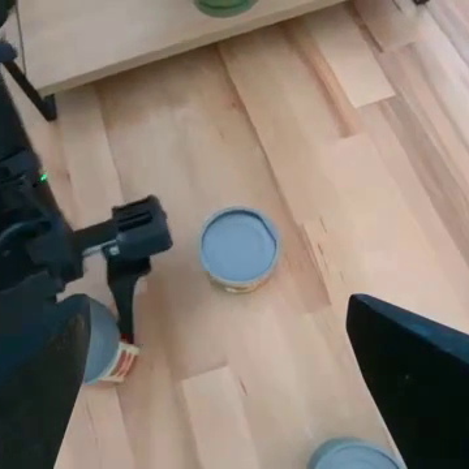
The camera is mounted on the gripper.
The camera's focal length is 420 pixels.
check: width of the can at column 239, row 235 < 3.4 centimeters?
no
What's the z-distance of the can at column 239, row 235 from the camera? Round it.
approximately 34 centimeters
